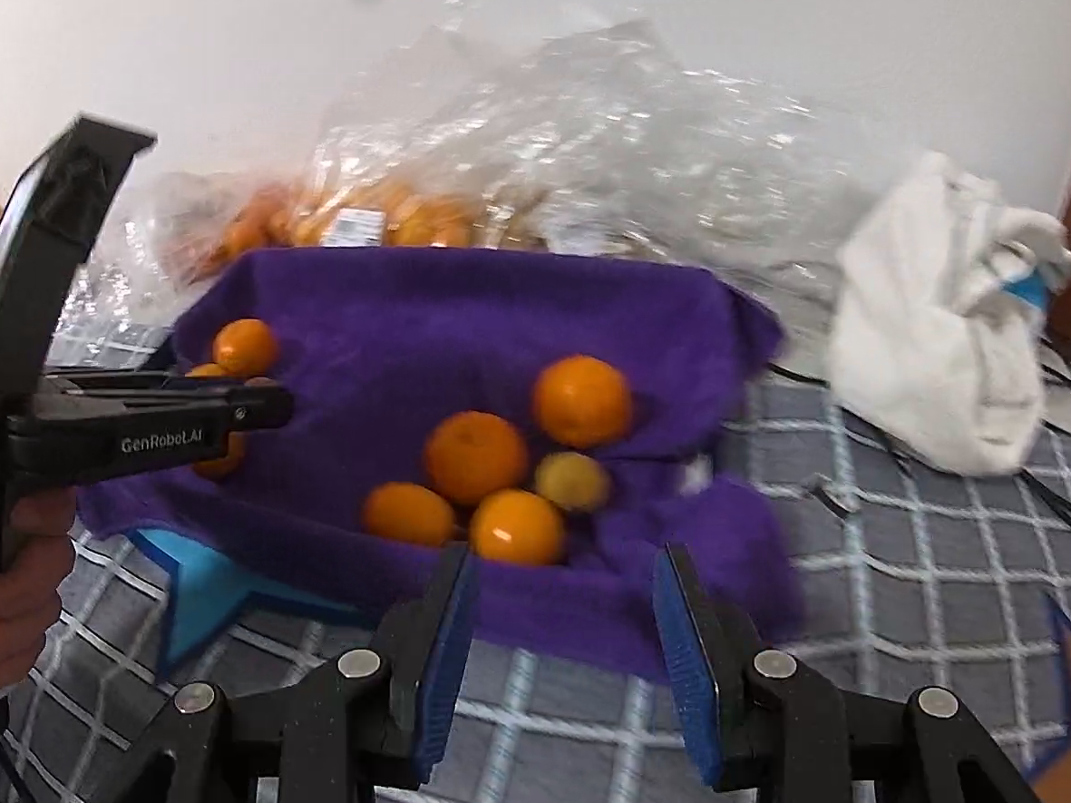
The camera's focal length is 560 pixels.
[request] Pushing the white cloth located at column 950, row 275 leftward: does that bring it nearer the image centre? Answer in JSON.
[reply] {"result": "yes"}
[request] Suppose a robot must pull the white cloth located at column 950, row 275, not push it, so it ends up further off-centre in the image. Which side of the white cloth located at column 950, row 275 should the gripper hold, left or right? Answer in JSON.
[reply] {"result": "right"}
